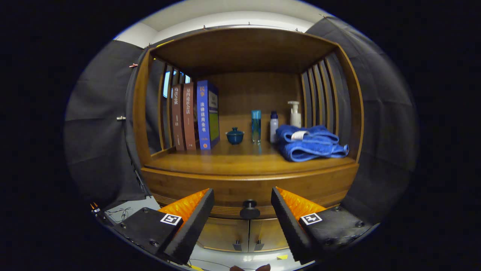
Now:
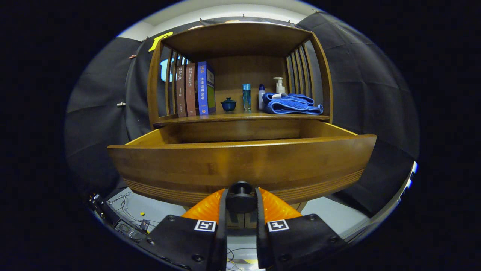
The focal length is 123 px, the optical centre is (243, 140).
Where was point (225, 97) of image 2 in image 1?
[230, 126]
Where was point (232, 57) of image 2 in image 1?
[239, 74]
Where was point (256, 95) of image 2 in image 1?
[267, 123]
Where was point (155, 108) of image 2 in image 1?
[145, 144]
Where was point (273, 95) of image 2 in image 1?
[292, 135]
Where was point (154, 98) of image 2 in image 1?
[142, 133]
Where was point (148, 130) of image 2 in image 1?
hidden
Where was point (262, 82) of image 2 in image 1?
[274, 107]
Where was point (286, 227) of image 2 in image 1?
on the gripper
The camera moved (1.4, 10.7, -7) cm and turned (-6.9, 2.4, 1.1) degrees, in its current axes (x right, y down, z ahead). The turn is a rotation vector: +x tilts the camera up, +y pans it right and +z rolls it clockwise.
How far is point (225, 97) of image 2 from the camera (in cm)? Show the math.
Match in image 1: (230, 126)
Lens distortion: too large to triangulate
Depth by eye ≈ 59.4 cm
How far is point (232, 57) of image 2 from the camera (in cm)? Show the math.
Match in image 1: (239, 74)
Lens distortion: too large to triangulate
Depth by eye ≈ 51.7 cm
